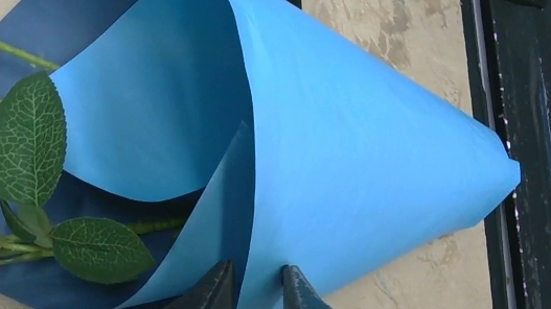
### Which way should a virtual pan shift the view, left or right, so that the broad leaf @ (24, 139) drifts toward the edge?
right

### If this image were spun half a turn, would the gripper appear left of the broad leaf?
yes

